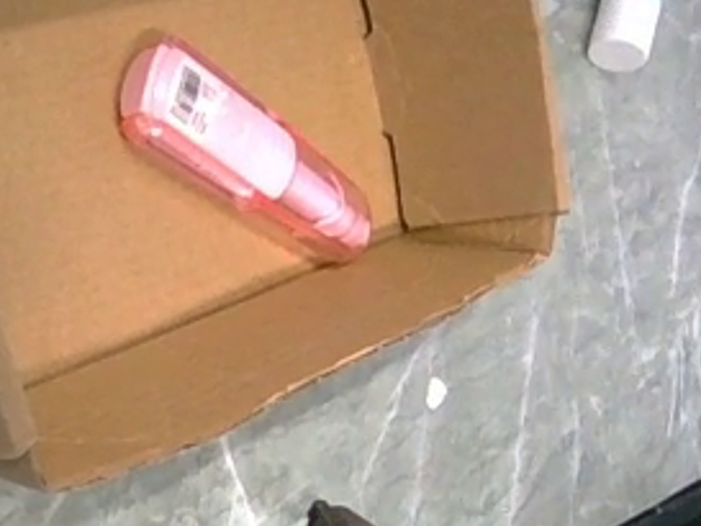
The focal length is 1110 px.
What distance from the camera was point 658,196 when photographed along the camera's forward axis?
465mm

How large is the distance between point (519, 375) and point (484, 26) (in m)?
0.127

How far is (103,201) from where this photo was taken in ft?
0.858

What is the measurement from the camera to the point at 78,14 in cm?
26.0

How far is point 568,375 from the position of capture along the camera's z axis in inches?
16.25

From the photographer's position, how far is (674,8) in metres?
0.479

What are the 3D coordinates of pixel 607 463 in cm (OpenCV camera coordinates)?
(9.1, 7.4, 43.0)

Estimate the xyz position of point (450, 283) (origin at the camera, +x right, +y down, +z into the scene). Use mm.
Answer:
(24, 6, 302)

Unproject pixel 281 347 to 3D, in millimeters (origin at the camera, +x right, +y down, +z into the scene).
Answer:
(-17, 20, 263)

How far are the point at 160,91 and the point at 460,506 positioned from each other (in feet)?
0.578

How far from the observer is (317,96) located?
32.0 centimetres

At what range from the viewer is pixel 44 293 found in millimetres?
247

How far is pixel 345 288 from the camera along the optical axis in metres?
0.302

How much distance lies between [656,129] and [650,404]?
10.4cm

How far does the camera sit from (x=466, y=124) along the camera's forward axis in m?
0.326

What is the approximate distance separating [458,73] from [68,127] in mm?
116
